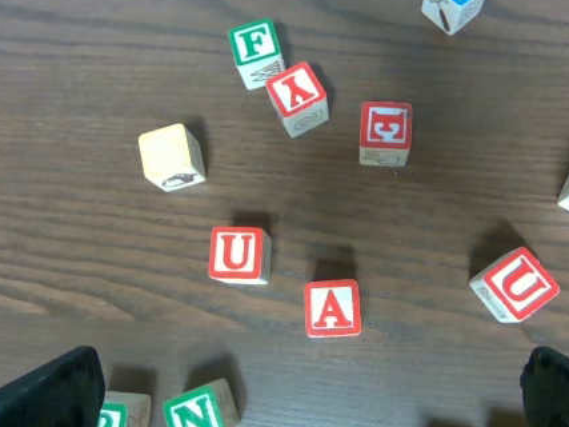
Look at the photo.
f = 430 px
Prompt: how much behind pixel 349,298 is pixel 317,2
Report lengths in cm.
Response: By about 8.7 cm.

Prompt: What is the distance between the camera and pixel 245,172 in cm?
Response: Pixel 245,172 sits about 29.7 cm away.

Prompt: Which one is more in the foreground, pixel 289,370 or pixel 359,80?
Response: Pixel 289,370 sits closer.

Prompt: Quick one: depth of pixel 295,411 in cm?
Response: 25.4 cm, roughly.

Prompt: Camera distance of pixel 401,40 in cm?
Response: 30.4 cm or so.

